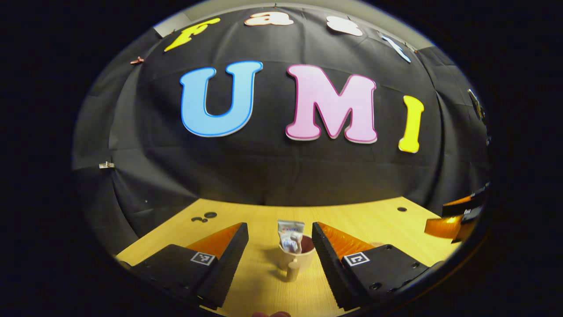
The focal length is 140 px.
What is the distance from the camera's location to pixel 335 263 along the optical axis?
0.065 metres

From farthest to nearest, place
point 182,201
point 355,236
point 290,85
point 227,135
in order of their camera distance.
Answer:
point 182,201 → point 227,135 → point 290,85 → point 355,236

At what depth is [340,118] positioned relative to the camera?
0.436 meters

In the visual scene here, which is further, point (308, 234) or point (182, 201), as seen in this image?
point (182, 201)

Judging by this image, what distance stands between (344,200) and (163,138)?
0.848m

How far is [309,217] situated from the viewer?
0.471 m

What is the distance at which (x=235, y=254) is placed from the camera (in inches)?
3.53

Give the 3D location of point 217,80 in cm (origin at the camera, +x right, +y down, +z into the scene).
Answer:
(-22.5, -33.5, 38.8)

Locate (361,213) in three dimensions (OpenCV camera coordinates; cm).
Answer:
(32.1, 22.9, 45.9)

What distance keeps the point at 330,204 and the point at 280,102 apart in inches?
19.55

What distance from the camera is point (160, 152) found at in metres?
0.459

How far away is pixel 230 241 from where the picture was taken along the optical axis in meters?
0.098

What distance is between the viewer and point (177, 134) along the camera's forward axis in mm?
450

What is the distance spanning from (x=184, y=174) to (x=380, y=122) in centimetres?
84.4

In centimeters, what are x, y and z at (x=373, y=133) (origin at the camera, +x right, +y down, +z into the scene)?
(35.4, -12.8, 44.6)

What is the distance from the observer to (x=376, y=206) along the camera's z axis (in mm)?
496

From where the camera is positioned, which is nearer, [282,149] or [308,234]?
[308,234]

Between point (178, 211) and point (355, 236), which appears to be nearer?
point (355, 236)

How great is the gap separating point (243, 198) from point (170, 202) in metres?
0.384

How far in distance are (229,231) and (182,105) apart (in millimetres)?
546

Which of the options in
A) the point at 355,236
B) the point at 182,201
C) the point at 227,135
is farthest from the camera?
the point at 182,201

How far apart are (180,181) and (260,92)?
21.18 inches

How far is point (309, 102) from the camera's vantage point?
42.4 cm
